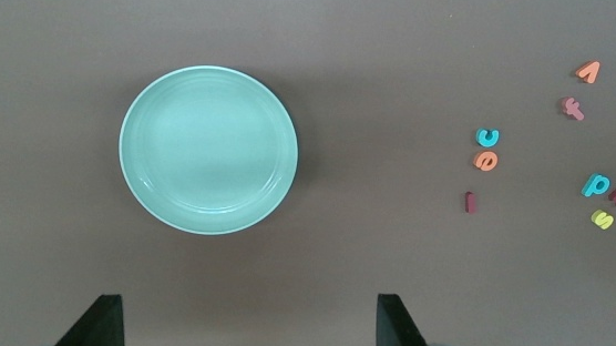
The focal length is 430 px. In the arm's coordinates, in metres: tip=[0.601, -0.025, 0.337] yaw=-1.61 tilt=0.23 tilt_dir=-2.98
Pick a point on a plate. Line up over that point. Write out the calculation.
Plate: at (209, 139)
Spot straight below the gripper: (254, 104)
Error right in the picture ≈ -0.052 m
Error up in the picture ≈ -0.040 m
Picture right, in the arm's axes = (cos(yaw), sin(yaw)) = (cos(-1.61), sin(-1.61)) = (-0.039, -0.999)
Picture up, in the arm's axes = (-sin(yaw), cos(yaw)) = (0.999, -0.039)
Move = error right × picture right + error up × picture up = -0.052 × (-0.039, -0.999) + (-0.040) × (0.999, -0.039) = (-0.038, 0.054) m
Target = tip + move = (0.601, -0.025) + (-0.038, 0.054) = (0.563, 0.029) m
Length of the move = √((-0.038)² + 0.054²) = 0.066 m
Lined up to begin with (within 0.02 m)? 0.066 ≥ 0.02, so no
